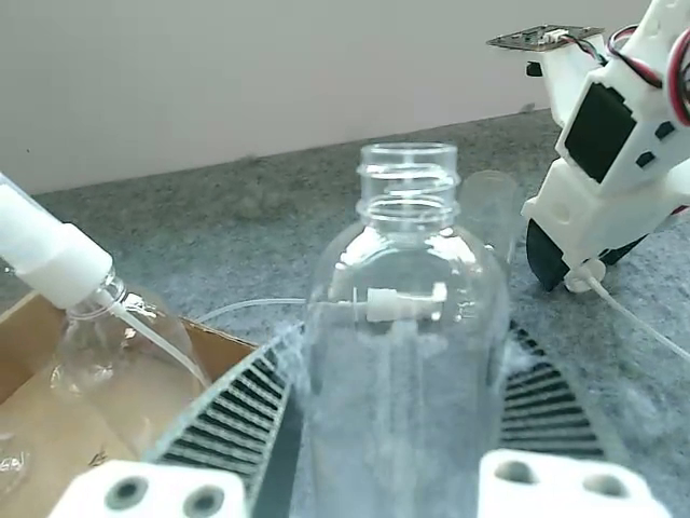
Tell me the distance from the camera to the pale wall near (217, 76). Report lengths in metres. 0.397 m
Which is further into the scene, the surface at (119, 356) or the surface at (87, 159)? The surface at (87, 159)
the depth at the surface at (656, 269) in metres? 0.284 m
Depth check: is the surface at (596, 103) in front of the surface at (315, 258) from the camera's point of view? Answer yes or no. Yes
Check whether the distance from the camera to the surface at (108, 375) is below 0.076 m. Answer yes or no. No
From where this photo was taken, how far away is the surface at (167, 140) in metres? 0.424 m
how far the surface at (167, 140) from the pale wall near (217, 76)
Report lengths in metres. 0.073 m
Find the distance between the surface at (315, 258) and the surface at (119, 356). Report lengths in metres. 0.169 m
